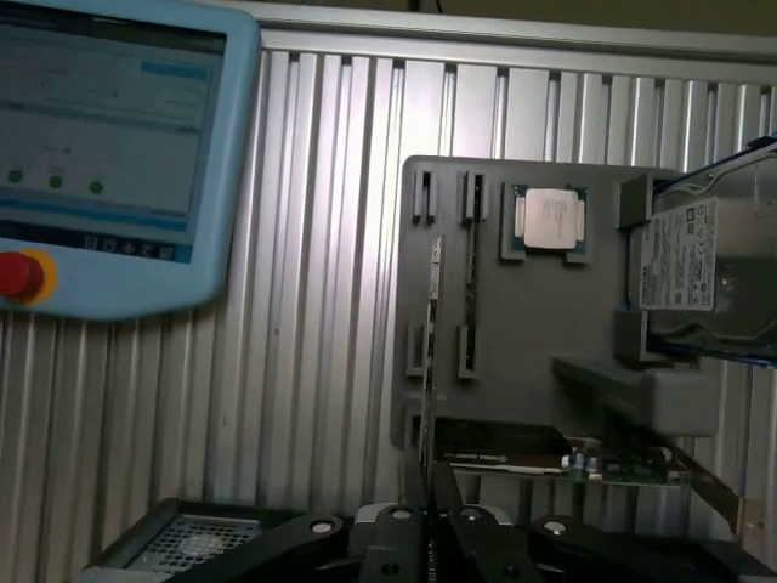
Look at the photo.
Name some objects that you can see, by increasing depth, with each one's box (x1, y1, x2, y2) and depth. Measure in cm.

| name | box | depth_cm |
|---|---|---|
| green circuit board | [437, 420, 691, 487] | 27.9 |
| blue tablet controller | [0, 0, 259, 319] | 33.2 |

